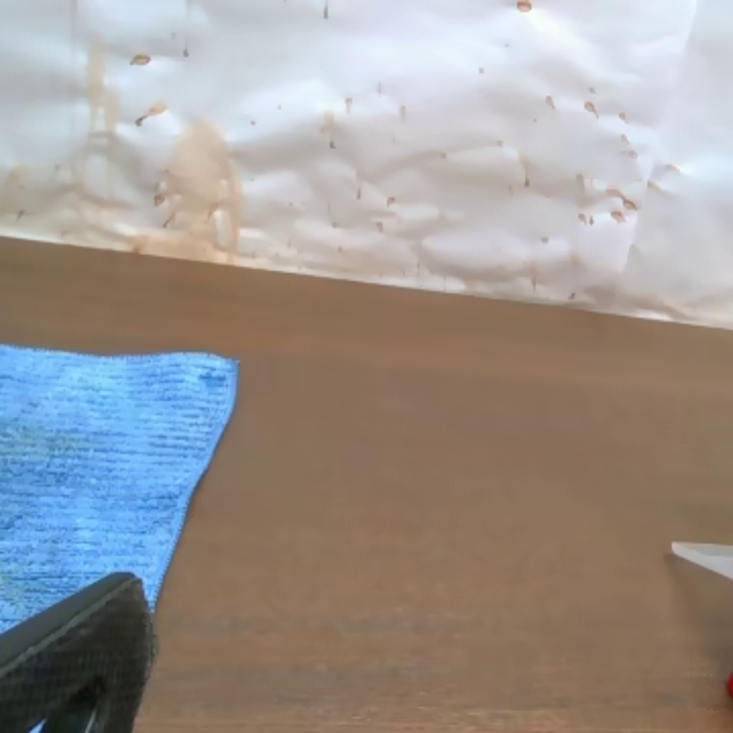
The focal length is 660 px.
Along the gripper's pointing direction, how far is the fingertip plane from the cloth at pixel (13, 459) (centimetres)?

19.4

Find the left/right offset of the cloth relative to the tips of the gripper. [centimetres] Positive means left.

23.9

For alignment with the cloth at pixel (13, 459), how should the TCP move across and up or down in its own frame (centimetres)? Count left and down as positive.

(23.9, 11.7)

